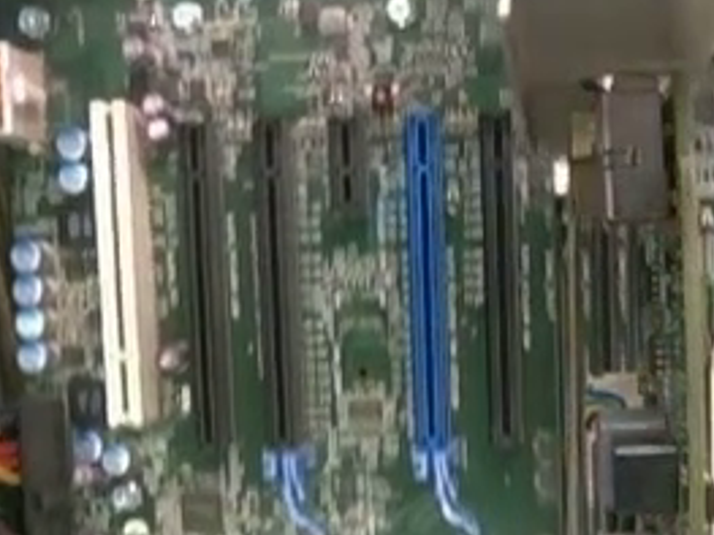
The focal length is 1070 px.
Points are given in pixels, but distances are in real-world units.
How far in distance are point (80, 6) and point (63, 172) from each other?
4.6 centimetres

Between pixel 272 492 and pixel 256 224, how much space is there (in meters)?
0.075

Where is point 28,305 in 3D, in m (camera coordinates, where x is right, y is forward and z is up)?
(-0.088, 0.312, -0.011)

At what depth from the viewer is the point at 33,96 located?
0.999 feet

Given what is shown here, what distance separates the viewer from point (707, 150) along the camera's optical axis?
0.286 metres

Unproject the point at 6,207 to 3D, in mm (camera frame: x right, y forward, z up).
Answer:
(-94, 318, 15)

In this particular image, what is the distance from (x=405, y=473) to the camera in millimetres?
298

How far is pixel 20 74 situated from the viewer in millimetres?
303

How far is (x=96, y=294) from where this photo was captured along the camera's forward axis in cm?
31.4

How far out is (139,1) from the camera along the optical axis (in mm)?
314

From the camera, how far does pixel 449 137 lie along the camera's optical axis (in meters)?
0.298

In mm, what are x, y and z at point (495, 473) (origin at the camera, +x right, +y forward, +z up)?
(38, 293, -57)

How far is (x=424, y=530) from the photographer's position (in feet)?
0.973

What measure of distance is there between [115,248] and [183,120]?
0.128ft

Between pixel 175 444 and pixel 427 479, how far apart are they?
0.071 m

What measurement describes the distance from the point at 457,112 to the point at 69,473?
0.146 metres

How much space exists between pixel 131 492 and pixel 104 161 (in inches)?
3.58

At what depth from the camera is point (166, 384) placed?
0.309m
